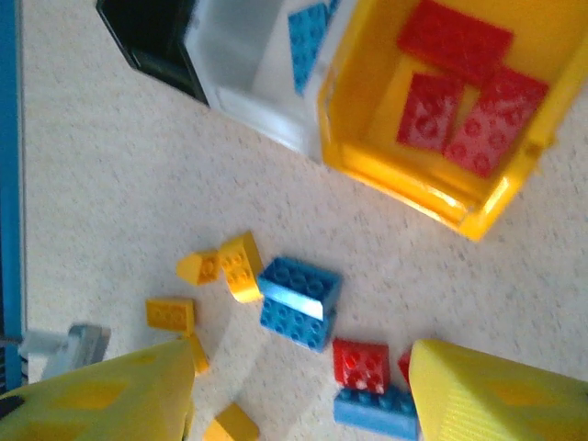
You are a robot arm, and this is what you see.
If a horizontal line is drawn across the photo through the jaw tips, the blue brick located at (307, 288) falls above it.
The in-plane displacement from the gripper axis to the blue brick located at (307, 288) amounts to 0.3 inches right and 4.1 inches down.
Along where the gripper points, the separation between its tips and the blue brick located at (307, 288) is 6.7 inches.
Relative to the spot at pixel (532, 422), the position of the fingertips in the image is higher.
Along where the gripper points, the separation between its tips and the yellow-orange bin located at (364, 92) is 7.5 inches.
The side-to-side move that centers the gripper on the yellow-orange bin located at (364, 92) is 1.7 inches right.
